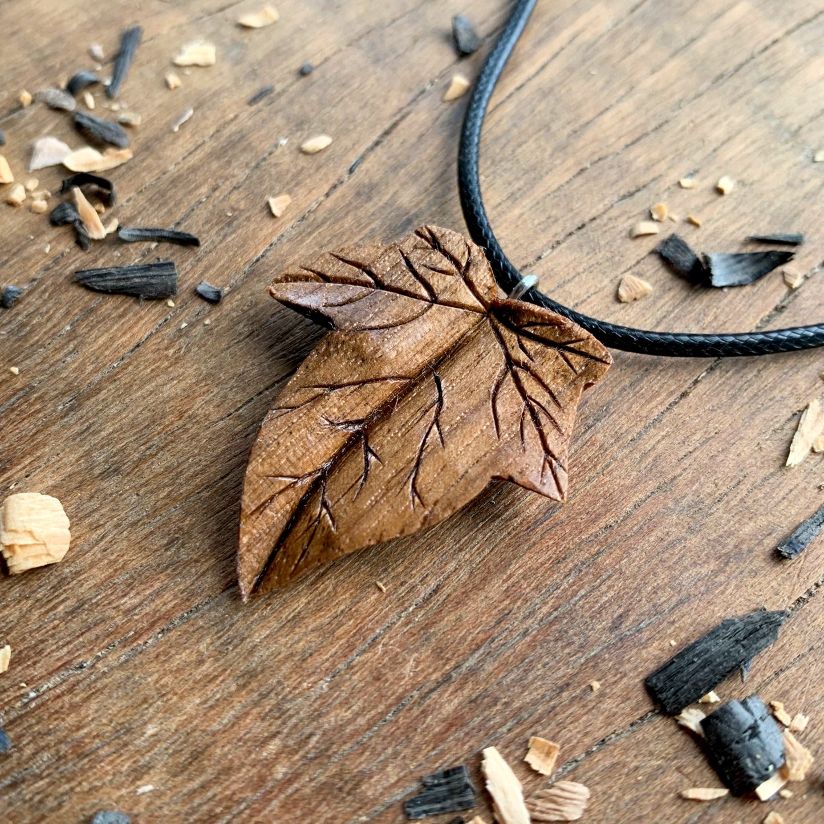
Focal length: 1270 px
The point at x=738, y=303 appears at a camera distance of 15.3 cm.
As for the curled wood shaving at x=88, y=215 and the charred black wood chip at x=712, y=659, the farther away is the curled wood shaving.
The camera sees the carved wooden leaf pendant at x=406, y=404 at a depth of 13.3 cm.
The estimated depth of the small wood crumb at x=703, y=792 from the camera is 12.6 cm.
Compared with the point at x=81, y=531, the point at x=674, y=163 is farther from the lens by 2.8 cm.
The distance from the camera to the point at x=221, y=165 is 15.9 cm.
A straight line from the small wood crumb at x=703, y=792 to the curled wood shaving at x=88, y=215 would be 9.6 cm long.
